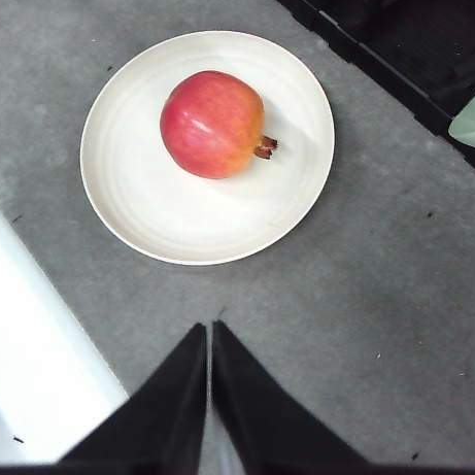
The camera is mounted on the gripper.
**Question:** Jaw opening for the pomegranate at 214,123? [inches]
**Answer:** 3.0

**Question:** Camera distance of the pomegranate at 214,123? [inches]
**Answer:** 12.3

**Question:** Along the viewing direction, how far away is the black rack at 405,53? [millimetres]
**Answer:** 386

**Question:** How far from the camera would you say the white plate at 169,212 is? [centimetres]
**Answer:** 37.6

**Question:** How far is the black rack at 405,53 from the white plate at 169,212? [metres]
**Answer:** 0.235

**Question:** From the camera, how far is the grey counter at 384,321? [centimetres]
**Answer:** 33.3

